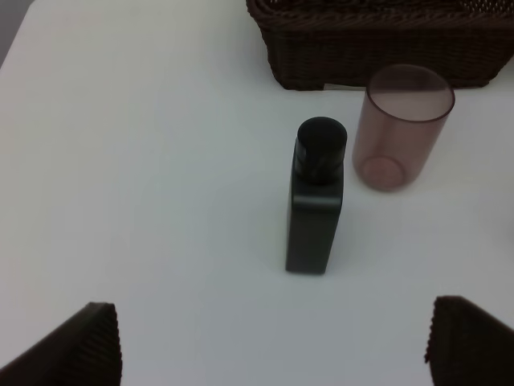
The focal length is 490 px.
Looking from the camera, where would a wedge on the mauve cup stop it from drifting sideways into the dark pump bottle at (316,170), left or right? left
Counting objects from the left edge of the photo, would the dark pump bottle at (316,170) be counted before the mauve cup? yes
